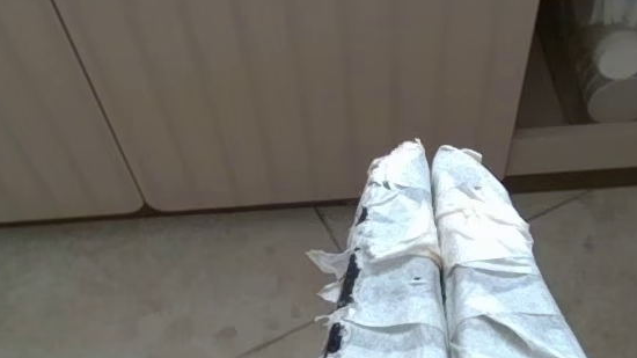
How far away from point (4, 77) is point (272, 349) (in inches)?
15.63

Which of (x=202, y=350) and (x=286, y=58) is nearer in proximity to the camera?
(x=286, y=58)

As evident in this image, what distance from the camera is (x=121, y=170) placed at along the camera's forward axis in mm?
856

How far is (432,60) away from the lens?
29.03 inches

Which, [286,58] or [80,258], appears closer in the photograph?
[286,58]

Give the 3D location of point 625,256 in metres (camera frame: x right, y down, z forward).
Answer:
(0.376, 0.095, 0.892)

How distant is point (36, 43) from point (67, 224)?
0.336 m

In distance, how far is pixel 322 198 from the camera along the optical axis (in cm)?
91.5

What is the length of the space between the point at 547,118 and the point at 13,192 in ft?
2.074

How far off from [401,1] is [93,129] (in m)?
0.347

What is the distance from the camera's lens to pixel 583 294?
0.863 m

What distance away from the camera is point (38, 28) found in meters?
0.690

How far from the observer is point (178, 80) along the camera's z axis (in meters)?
0.749

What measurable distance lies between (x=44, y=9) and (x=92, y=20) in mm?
39

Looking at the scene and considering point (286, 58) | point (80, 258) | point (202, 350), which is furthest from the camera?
point (80, 258)

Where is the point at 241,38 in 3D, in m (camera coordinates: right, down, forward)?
(-0.069, -0.128, 0.708)

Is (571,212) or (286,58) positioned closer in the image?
(286,58)

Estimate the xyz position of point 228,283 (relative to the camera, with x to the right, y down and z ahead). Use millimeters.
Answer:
(-106, 126, 912)

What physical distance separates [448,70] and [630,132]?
0.274 meters

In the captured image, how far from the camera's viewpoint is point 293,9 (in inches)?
26.87

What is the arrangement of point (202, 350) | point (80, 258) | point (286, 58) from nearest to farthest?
point (286, 58)
point (202, 350)
point (80, 258)

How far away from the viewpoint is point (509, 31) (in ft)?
2.336

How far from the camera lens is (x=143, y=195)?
898mm
